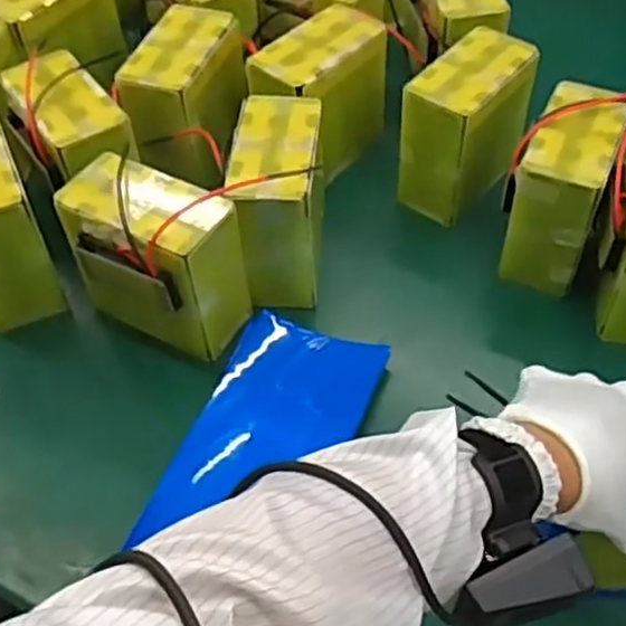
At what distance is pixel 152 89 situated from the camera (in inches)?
30.34

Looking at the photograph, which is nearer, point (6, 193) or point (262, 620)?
point (262, 620)

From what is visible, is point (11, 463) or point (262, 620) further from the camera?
point (11, 463)

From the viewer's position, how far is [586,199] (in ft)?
2.191

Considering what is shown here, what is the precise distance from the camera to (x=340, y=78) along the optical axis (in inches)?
30.99

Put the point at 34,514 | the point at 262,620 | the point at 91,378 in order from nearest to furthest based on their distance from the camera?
1. the point at 262,620
2. the point at 34,514
3. the point at 91,378

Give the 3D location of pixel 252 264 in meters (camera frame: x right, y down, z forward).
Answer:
(-0.054, -0.044, 0.722)

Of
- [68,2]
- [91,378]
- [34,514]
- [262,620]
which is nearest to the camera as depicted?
[262,620]

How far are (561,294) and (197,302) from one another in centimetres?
35.0

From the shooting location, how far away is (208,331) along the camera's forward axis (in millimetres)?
712

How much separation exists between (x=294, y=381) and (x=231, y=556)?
371 mm

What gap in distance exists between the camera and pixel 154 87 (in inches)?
30.26

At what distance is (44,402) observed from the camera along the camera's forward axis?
0.717 metres

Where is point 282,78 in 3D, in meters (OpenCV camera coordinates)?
(-0.028, -0.223, 0.767)

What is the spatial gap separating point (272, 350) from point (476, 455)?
1.055ft

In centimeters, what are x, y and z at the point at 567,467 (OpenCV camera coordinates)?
(13.9, 8.4, 42.4)

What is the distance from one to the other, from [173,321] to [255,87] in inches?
9.93

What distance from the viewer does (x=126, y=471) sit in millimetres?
681

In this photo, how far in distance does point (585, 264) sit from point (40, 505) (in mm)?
523

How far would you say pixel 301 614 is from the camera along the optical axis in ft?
0.983

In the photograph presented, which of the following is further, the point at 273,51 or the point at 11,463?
the point at 273,51

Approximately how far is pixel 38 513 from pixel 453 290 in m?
0.446

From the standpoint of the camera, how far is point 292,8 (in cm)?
88.5
